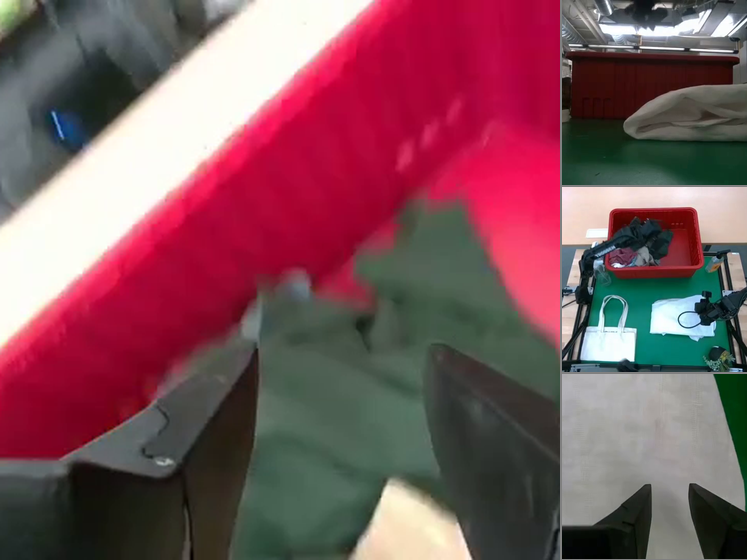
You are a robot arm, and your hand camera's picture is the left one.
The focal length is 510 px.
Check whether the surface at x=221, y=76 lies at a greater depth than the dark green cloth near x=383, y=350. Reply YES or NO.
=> YES
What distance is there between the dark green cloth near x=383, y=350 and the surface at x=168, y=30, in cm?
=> Approximately 221.4cm.
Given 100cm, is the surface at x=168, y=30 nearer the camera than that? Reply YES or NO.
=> NO
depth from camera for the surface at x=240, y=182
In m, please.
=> Roughly 0.375m from the viewpoint.
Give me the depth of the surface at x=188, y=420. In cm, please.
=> It's about 7.0cm away.
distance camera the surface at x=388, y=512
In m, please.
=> It's roughly 0.270m from the lens.
